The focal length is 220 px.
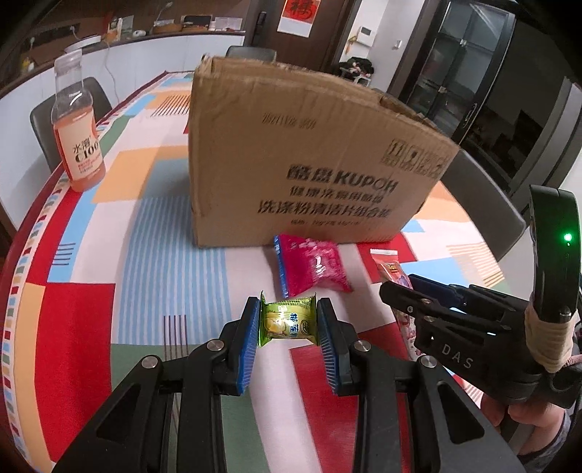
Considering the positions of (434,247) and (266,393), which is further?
(434,247)

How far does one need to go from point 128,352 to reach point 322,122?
0.21 metres

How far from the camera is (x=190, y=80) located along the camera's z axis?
61.1 cm

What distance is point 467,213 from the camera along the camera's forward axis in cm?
49.6

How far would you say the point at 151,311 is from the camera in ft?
0.50

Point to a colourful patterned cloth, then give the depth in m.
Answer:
[153, 255], 0.184 m

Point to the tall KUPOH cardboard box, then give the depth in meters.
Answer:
[309, 160], 0.145 meters

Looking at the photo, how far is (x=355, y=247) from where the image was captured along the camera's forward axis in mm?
251

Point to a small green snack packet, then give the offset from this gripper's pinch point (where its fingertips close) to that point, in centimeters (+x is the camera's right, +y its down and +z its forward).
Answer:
(287, 322), offset (0.0, 0.3, -2.1)

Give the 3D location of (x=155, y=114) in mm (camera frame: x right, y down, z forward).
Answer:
(-295, -297, 368)

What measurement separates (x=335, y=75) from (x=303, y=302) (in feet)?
8.14

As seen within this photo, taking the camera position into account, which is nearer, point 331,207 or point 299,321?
point 299,321

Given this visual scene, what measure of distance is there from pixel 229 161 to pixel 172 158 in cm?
21.2

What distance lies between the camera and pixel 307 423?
0.13 meters

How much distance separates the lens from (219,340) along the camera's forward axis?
7.9cm

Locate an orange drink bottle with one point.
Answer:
[78, 131]

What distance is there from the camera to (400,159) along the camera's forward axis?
0.509 ft

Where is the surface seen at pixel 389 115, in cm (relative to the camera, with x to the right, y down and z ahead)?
(6.8, -8.9, 12.2)

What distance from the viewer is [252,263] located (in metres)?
0.21

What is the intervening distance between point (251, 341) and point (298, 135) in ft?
0.39

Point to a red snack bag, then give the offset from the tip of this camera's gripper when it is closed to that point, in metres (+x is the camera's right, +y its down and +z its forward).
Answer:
[313,266], offset (0.021, -0.019, 0.058)
